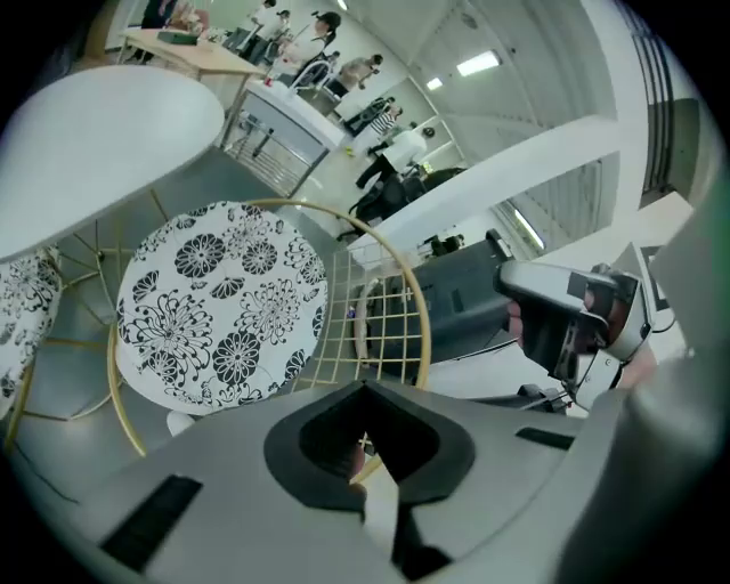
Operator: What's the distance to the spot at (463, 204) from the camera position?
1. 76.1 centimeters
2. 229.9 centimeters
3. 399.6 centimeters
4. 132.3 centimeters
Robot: 1.
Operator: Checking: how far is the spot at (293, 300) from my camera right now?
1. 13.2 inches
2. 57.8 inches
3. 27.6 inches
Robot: 1.
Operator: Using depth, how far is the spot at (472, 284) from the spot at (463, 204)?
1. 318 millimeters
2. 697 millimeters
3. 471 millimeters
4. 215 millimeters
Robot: 3.
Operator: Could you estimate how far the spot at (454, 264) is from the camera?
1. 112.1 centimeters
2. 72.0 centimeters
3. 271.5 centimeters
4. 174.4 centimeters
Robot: 2.
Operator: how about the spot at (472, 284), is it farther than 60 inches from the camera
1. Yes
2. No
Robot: 2.
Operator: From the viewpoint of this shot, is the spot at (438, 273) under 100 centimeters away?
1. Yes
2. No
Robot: 1.
